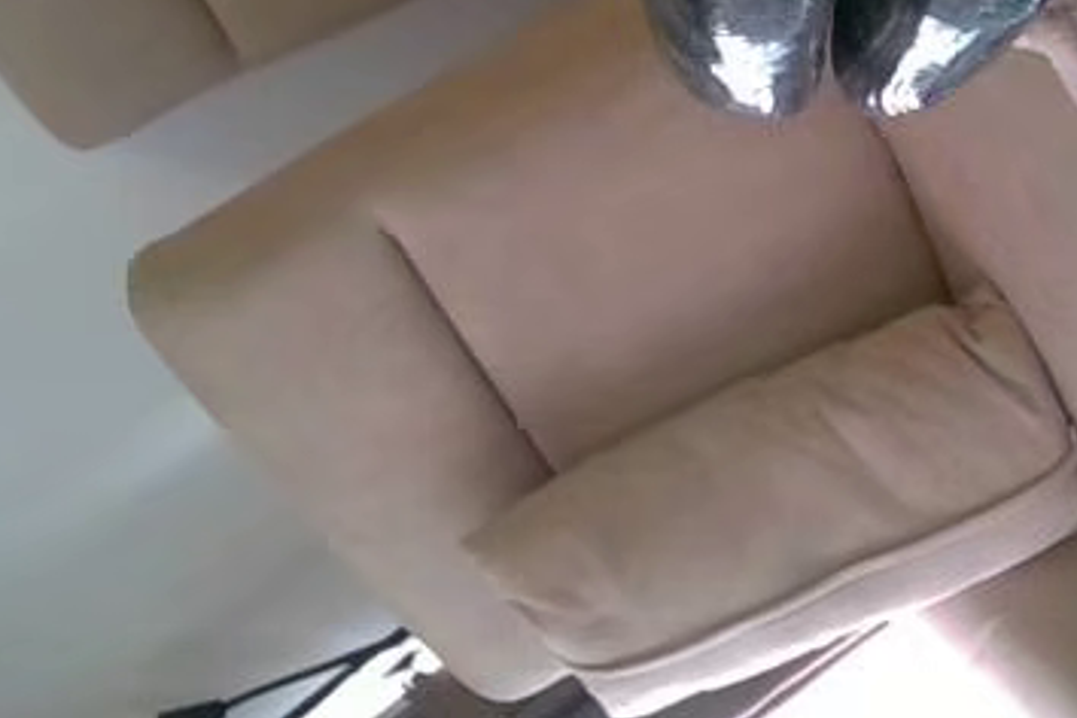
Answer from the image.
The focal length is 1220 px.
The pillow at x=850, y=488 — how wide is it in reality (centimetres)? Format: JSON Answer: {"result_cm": 22.5}
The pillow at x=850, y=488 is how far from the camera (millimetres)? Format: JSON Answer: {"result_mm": 946}
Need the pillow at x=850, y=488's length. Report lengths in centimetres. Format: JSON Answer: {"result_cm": 45.5}
